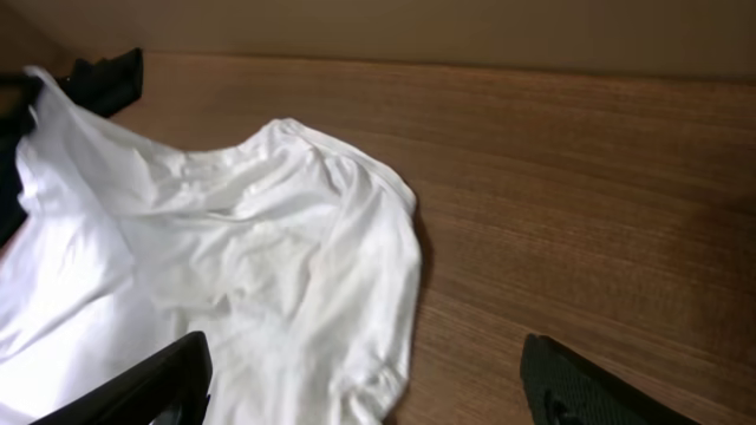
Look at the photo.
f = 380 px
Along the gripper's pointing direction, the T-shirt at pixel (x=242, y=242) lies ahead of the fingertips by 26.4 centimetres.
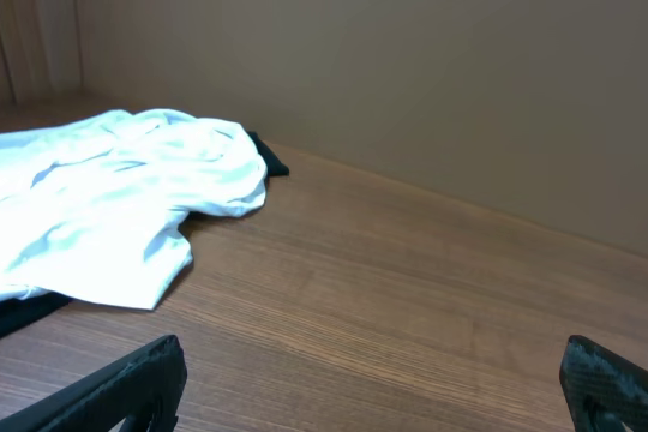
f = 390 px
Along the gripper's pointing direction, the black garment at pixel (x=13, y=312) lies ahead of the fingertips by 13.2 centimetres.
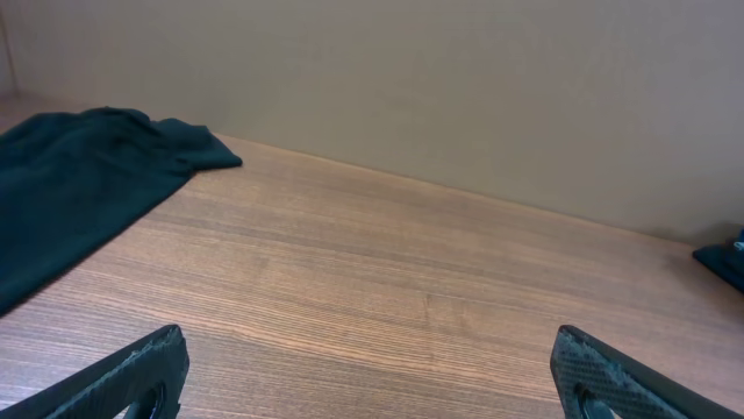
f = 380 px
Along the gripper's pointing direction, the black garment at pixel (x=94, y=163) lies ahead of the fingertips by 31.5 centimetres.
